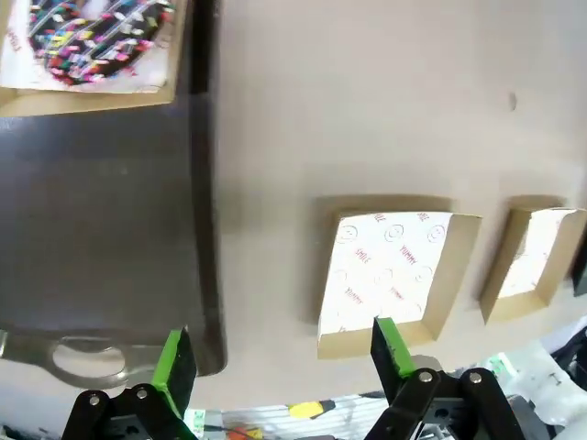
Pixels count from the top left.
The estimated depth of the point at <357, 66> from the camera is 21.2 cm.
Ranking the point at <426, 296> and the point at <259, 194> by depth, the farther comes out as the point at <426, 296>.
The distance from the camera to the point at <258, 144> is 22.4 cm.
